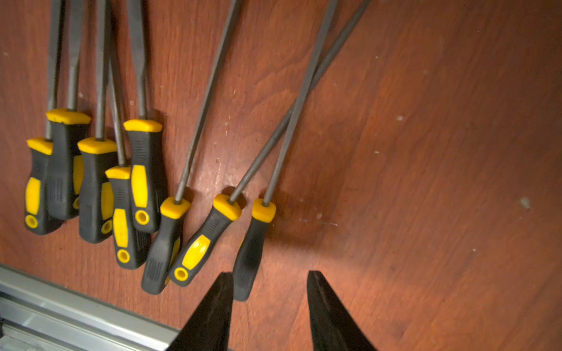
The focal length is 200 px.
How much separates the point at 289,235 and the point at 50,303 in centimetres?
20.1

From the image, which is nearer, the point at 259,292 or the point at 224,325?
the point at 224,325

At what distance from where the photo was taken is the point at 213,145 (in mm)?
111

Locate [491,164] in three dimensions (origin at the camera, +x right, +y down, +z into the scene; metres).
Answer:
(0.107, -0.004, 0.097)

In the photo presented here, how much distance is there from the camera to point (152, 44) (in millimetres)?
101

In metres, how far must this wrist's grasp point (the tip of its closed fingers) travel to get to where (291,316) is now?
0.057

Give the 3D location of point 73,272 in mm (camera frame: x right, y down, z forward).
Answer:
(-151, 69, 148)

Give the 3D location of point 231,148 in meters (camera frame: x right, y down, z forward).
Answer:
(-0.024, -0.013, 0.110)

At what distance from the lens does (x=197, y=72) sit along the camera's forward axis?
4.02 inches

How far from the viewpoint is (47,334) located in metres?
0.167

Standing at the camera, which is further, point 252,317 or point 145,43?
point 252,317

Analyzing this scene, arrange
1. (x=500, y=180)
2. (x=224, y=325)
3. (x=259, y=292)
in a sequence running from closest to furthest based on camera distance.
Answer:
1. (x=224, y=325)
2. (x=500, y=180)
3. (x=259, y=292)

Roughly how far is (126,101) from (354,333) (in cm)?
14.6

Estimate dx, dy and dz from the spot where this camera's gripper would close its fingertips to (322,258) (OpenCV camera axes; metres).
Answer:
(0.029, -0.003, 0.025)

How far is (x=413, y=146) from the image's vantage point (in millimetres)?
99

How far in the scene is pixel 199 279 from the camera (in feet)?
0.446

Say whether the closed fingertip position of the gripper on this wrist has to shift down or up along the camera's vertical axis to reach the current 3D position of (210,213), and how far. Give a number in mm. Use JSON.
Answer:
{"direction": "up", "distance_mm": 30}

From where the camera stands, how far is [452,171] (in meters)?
0.100

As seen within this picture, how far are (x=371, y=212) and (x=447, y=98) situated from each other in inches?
2.43

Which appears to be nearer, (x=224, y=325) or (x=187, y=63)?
(x=224, y=325)

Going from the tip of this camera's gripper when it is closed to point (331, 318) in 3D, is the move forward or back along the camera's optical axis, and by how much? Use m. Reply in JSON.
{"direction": "back", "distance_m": 0.023}

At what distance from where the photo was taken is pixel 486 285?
113 mm

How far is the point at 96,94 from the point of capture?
111 millimetres

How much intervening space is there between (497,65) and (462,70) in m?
0.014

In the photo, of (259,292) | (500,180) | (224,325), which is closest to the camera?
(224,325)

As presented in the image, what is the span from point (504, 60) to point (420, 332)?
146 mm

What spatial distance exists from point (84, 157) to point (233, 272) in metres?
0.102
